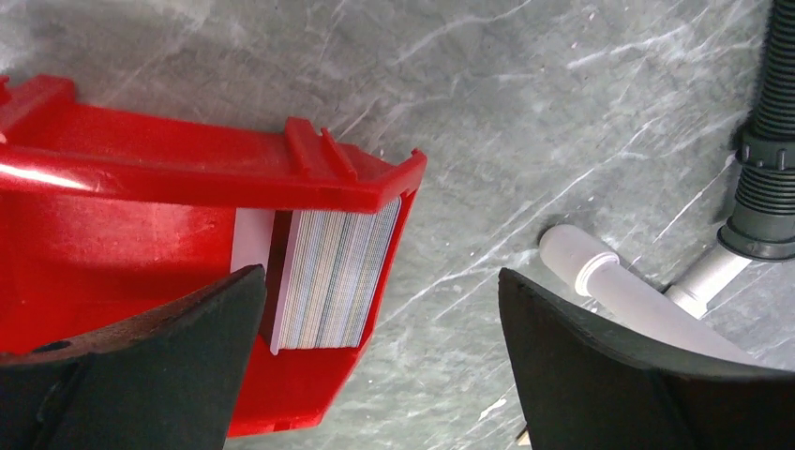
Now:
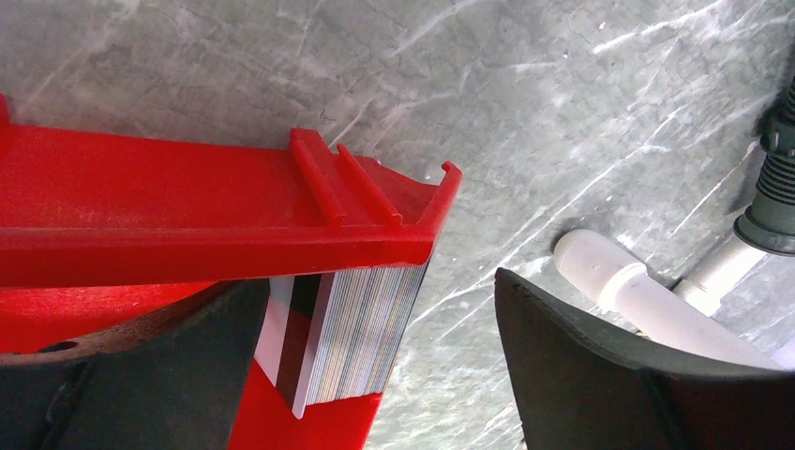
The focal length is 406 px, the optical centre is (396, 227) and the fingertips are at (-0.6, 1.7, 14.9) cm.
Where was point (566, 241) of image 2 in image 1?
[550, 234]
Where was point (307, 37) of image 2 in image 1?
[327, 47]
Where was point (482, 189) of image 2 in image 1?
[472, 181]
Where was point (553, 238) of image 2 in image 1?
[539, 232]
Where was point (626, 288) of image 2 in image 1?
[598, 272]
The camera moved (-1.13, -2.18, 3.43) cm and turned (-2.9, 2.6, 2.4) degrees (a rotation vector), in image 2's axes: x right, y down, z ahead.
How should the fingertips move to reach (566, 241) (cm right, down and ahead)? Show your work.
In image 1: (550, 234)
Lens distortion: small
Corrected for the turn = (550, 234) rotated by (2.9, -2.6, -2.4) degrees = (529, 208)
Parallax in x = 529 − 566 = -37 px
Pixels from centre = 529 − 396 = 133 px
Depth = (focal length × move right − pixels from centre × move ahead) ÷ parallax = (406 × (-1.13) − 133 × 3.43) ÷ (-37) = (-458.78 − 456.19) ÷ (-37) = -914.97 ÷ (-37) = 24.7 cm
Right of the camera = (x − centre x) × depth ÷ focal length = (566 − 396) × 24.7 ÷ 406 = 10.3 cm
Down from the camera = (y − centre y) × depth ÷ focal length = (241 − 227) × 24.7 ÷ 406 = 0.9 cm
From the fingertips = (right, down, depth) − fingertips = (10.3, 0.9, 24.7) − (-0.6, 1.7, 14.9) = (10.9, -0.8, 9.8) cm
Would the fingertips close on that exact spot? no
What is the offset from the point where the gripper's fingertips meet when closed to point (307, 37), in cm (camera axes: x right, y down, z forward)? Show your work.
In image 1: (327, 47)
Lens distortion: small
Corrected for the turn = (327, 47) rotated by (2.9, -2.6, -2.4) degrees = (298, 24)
Parallax in y = 24 − 37 = -13 px
Pixels from centre = 24 − 227 = -203 px
Depth = (focal length × move down − pixels from centre × move ahead) ÷ parallax = (406 × (-2.18) − (-203) × 3.43) ÷ (-13) = (-885.08 − (-696.29)) ÷ (-13) = -188.79 ÷ (-13) = 14.5 cm
Right of the camera = (x − centre x) × depth ÷ focal length = (307 − 396) × 14.5 ÷ 406 = -3.2 cm
Down from the camera = (y − centre y) × depth ÷ focal length = (37 − 227) × 14.5 ÷ 406 = -6.8 cm
From the fingertips = (right, down, depth) − fingertips = (-3.2, -6.8, 14.5) − (-0.6, 1.7, 14.9) = (-2.6, -8.5, -0.4) cm
Would the fingertips close on that exact spot? no
